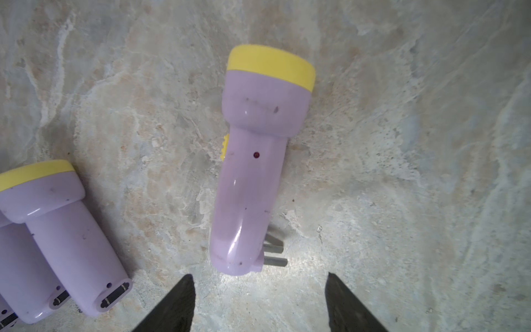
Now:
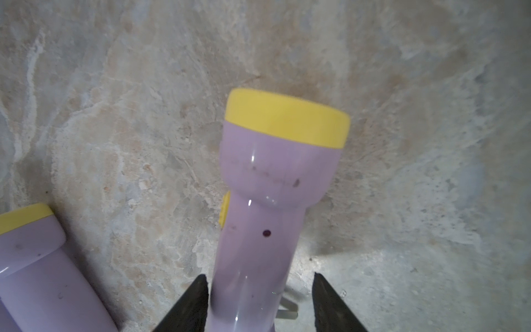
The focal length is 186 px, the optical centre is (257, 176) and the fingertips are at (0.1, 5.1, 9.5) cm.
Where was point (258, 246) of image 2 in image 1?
[250, 166]
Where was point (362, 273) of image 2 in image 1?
[334, 210]
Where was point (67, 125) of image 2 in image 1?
[91, 92]
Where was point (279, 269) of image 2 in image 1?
[267, 186]
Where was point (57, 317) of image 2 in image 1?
[79, 256]
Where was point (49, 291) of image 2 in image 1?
[72, 234]
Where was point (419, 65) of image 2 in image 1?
[371, 40]
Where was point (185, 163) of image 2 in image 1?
[191, 123]
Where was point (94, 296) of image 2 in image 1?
[109, 244]
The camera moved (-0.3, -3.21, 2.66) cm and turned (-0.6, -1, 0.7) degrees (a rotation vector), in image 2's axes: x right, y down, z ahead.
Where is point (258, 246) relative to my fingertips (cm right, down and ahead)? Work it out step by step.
In image 1: (250, 166)
Lens distortion: small
Without the rotation = (250, 166) rotated by (0.6, 1, -0.7) degrees = (253, 164)
Shift in y = 164 - 246 = -82 px
Pixels from centre = 164 - 176 = -12 px
Depth = (focal length × move down - pixels from centre × move ahead) / shift = (186 × (-3.21) - (-12) × 2.66) / (-82) = (-597.06 - (-31.92)) / (-82) = -565.14 / (-82) = 6.9 cm
Right of the camera ≈ 0.0 cm
Down from the camera ≈ 2.4 cm
Offset = (right, down, depth) - fingertips = (0.0, 2.4, 6.9) - (0.1, 5.1, 9.5) = (-0.1, -2.7, -2.6) cm
Would closing now pinch that exact spot? no
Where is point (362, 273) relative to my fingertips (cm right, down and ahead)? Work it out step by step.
In image 1: (334, 210)
Lens distortion: small
Without the rotation = (334, 210) rotated by (0.6, 1, -0.7) degrees = (338, 207)
Shift in y = 207 - 273 = -66 px
Pixels from centre = 207 - 176 = 31 px
Depth = (focal length × move down - pixels from centre × move ahead) / shift = (186 × (-3.21) - 31 × 2.66) / (-66) = (-597.06 - 82.46) / (-66) = -679.52 / (-66) = 10.3 cm
Right of the camera ≈ 5.9 cm
Down from the camera ≈ 5.0 cm
Offset = (right, down, depth) - fingertips = (5.9, 5.0, 10.3) - (0.1, 5.1, 9.5) = (5.8, -0.1, 0.8) cm
Would closing now pinch that exact spot? no
